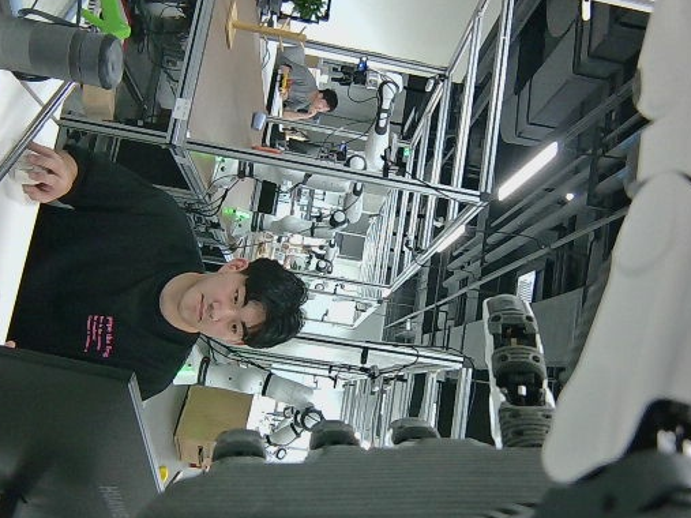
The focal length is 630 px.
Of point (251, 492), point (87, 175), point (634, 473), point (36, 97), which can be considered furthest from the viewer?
point (87, 175)

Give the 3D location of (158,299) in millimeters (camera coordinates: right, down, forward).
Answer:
(-409, 89, 1406)

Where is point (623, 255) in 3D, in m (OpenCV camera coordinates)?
(0.053, -0.001, 0.118)

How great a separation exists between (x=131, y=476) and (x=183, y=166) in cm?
201.4

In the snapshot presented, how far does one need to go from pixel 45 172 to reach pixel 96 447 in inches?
28.63

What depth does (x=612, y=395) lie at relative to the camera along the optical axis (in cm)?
10.5

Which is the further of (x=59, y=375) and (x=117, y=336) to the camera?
(x=117, y=336)

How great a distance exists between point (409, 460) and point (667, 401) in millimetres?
52

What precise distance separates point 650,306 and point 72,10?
1.327 metres

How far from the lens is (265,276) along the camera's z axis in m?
1.339

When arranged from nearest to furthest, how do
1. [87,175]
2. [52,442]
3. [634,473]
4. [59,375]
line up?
[634,473] < [59,375] < [52,442] < [87,175]

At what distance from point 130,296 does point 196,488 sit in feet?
4.356

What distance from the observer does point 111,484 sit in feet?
2.237

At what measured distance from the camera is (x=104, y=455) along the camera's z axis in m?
0.629

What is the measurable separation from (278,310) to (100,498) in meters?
0.654

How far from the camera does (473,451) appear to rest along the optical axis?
135 mm

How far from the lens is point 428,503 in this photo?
0.476ft

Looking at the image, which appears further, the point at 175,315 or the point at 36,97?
the point at 175,315

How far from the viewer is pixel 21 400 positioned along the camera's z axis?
0.567 metres

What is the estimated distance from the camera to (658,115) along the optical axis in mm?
135

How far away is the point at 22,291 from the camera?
4.452ft

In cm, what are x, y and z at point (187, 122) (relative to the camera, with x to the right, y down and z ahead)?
(-58.9, -51.1, 241.5)
